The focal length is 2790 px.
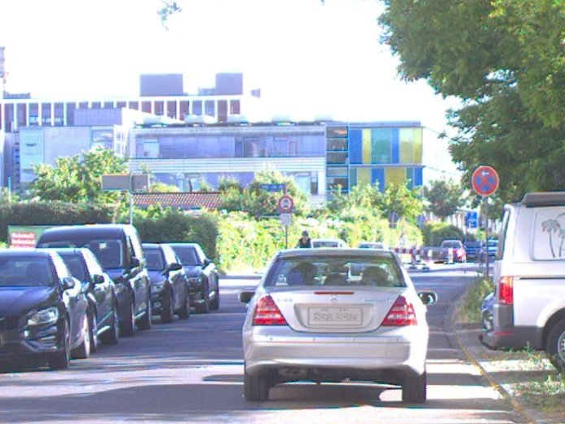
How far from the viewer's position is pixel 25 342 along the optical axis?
32.7 m

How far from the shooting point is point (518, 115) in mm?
64622

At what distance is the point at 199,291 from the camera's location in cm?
5181

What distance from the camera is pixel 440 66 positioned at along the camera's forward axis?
155 feet

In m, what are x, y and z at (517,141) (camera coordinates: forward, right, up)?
(65.42, 5.50, 1.63)

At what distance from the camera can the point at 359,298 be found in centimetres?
2452

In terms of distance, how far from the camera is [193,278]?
2032 inches

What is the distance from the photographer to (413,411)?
2408cm

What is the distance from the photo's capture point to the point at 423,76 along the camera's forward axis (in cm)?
4778

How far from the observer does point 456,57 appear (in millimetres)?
47736
